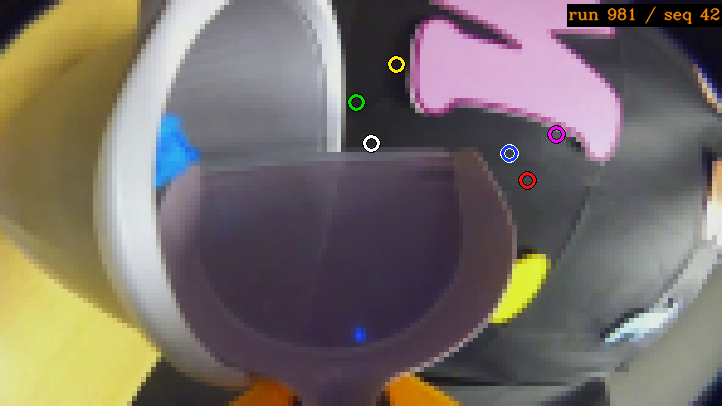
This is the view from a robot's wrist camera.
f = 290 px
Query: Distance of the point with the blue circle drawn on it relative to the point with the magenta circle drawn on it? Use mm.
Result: Around 90 millimetres, point to point.
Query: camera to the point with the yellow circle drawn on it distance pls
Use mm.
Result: Approximately 345 millimetres.
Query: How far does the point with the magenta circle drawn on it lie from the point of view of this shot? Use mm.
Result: The depth is 331 millimetres.
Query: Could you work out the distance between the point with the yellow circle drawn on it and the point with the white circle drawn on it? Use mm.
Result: It's about 138 millimetres.
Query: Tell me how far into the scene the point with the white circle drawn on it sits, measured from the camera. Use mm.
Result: I'd say 400 millimetres.
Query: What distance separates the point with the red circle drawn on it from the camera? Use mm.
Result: Looks like 380 millimetres.
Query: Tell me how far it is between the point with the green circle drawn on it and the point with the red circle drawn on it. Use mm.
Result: Around 289 millimetres.
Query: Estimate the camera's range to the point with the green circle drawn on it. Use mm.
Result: Looks like 381 millimetres.
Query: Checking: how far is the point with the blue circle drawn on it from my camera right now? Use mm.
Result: About 365 millimetres from the camera.
